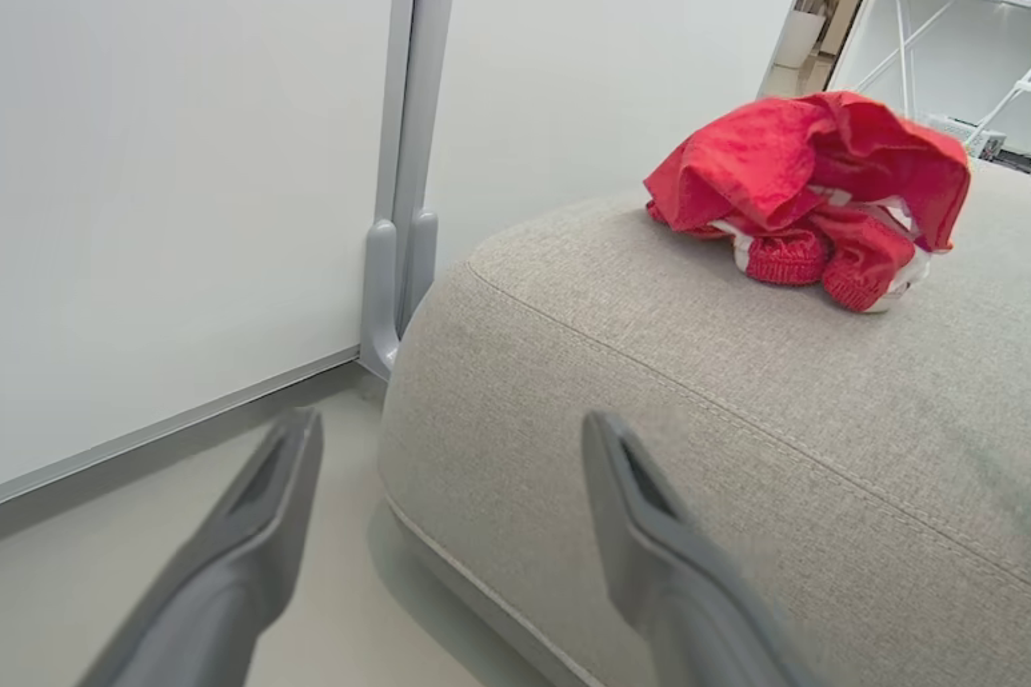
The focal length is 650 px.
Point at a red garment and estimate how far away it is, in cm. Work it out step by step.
Pixel: (814, 198)
Edges: (679, 146), (951, 233)
Apparent size = √((951 − 679)² + (233 − 146)²) = 286 px
True size ≈ 16.4 cm
Depth = focal length × true size / apparent size = 650 × 16.4 / 286 = 37.3 cm
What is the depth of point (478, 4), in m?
0.68
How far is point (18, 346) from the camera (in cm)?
50.7
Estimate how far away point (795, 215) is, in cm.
39.2
